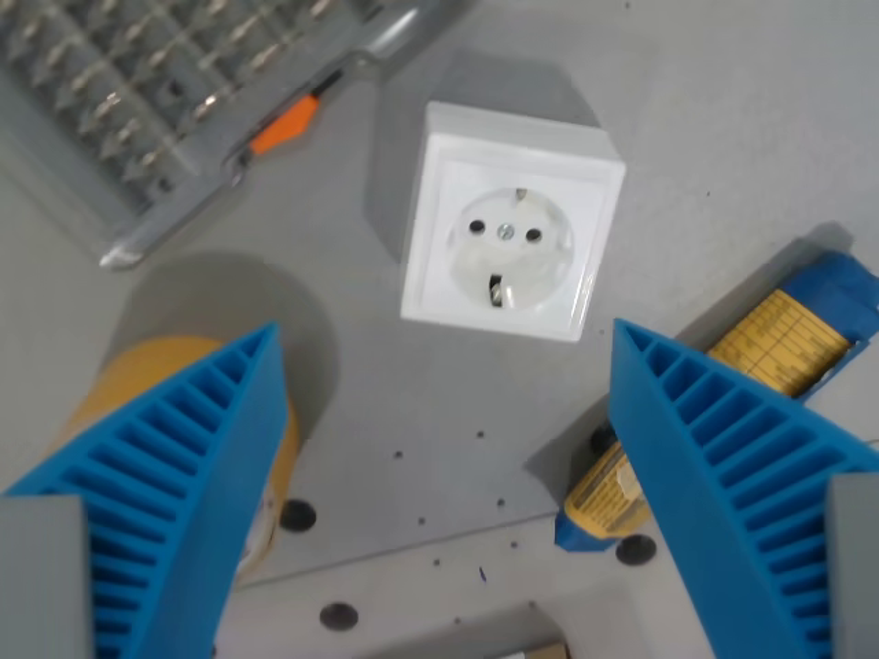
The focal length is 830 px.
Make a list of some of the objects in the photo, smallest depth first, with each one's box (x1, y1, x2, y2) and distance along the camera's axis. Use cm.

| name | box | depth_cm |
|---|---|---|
| orange screwdriver | [250, 70, 342, 155] | 27.0 |
| white power socket | [401, 102, 625, 342] | 27.3 |
| yellow blue battery | [556, 253, 879, 551] | 30.1 |

